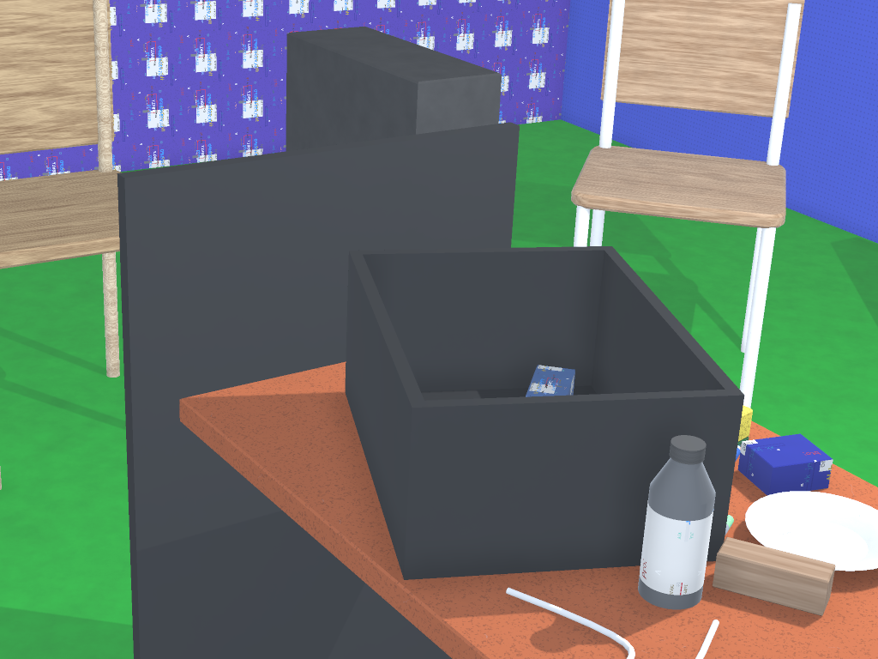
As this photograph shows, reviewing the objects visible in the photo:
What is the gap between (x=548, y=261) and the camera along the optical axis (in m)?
1.660

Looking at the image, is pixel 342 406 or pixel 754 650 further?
pixel 342 406

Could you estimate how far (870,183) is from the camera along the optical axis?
4.327 metres

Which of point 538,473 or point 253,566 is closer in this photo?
point 538,473

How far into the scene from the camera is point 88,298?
3639 millimetres

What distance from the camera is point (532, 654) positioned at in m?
1.230

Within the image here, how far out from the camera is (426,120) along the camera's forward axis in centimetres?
299.5

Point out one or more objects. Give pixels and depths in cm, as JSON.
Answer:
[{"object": "box", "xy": [784, 464], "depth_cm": 149.8}, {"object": "plate", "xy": [817, 528], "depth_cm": 144.3}]

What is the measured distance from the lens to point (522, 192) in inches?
182.54

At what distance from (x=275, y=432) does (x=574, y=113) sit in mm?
4019

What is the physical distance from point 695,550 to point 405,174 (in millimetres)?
742

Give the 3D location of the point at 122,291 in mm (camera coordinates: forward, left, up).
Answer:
(1708, 364, 44)

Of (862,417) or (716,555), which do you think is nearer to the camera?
(716,555)

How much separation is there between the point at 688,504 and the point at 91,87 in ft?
6.687

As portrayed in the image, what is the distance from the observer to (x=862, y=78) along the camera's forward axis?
428.6 centimetres

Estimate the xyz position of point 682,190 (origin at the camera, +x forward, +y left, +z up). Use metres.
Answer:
(3.132, -0.512, 0.294)

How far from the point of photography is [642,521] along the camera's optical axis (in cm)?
135.1

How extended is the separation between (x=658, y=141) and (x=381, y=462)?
381.0cm
